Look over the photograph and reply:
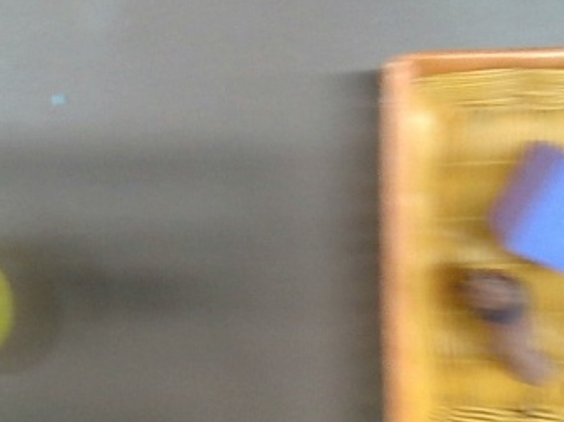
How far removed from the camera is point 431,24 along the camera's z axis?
17.41 inches

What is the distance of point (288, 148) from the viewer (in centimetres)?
46.7

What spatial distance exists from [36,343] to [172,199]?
173 millimetres

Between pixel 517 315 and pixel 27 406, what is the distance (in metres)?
0.394

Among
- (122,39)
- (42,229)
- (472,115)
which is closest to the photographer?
(472,115)

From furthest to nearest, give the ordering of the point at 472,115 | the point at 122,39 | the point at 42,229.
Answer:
the point at 42,229 > the point at 122,39 > the point at 472,115

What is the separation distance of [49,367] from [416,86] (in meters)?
0.363

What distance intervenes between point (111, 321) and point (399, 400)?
9.17 inches

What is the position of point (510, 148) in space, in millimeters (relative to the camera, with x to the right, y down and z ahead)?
(151, -41, 442)

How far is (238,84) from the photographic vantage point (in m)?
0.465

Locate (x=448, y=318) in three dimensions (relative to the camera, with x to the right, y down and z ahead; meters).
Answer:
(0.115, 0.075, 0.458)

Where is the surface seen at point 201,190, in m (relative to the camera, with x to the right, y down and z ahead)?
(-0.060, -0.015, 0.481)

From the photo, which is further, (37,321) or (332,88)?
(37,321)

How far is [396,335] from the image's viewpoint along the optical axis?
402mm

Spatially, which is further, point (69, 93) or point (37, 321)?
point (37, 321)

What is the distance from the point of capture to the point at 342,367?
0.488 m

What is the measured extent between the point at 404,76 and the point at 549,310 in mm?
204

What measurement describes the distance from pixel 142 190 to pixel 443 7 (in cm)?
24.6

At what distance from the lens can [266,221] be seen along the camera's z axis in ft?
1.568

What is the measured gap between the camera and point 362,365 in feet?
1.593

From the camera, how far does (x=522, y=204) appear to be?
405 mm

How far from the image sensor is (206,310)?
1.627 feet
